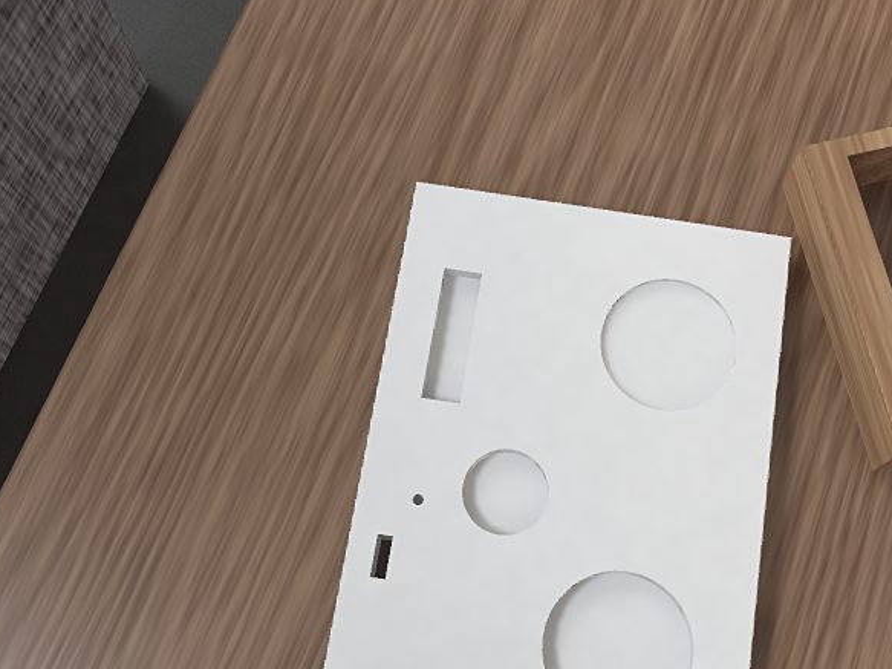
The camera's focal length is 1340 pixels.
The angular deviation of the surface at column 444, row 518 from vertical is 90°.
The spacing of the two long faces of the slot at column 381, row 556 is 0.6 centimeters.
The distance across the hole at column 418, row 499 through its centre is 0.4 centimeters.
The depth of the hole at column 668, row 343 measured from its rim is 0.3 centimeters.
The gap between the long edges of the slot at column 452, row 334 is 1.5 centimeters.
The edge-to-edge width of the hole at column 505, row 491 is 3.2 centimeters.
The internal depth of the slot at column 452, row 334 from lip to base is 0.8 centimeters.
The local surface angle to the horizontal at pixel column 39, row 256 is 90°.
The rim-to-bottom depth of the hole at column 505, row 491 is 0.7 centimeters.
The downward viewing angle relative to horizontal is 74°.
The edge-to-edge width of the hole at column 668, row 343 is 5.3 centimeters.
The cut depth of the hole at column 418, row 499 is 0.5 centimeters.
